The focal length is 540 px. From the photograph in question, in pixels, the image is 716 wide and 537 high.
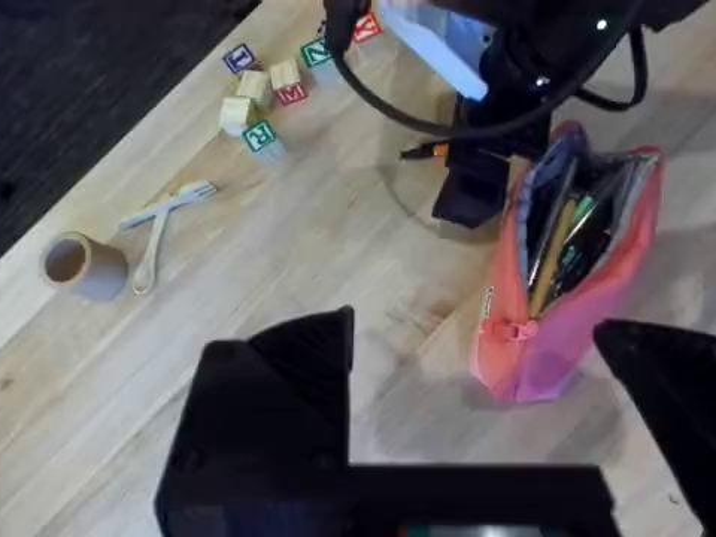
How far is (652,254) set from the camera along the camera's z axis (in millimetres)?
466

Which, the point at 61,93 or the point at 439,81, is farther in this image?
the point at 61,93

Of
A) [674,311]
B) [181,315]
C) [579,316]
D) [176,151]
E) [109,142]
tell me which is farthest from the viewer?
[109,142]

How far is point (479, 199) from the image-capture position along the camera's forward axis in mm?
410

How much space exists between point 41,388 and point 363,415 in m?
0.34

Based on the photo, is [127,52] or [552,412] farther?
[127,52]

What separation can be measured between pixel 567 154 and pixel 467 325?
0.17 m

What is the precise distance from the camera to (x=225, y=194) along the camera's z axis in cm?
57.4

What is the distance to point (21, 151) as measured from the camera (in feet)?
6.02

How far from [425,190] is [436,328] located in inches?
5.31

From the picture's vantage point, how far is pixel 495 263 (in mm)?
429

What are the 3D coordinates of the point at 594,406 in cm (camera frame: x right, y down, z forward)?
(19.4, 11.3, 44.6)

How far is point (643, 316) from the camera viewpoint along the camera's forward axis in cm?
45.5

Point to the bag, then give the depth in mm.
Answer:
[583,299], 389 mm

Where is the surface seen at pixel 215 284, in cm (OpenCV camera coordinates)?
(-14.4, 1.6, 55.0)

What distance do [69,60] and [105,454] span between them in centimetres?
180.5

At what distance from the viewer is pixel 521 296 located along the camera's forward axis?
1.284 feet

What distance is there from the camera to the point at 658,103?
0.50 meters
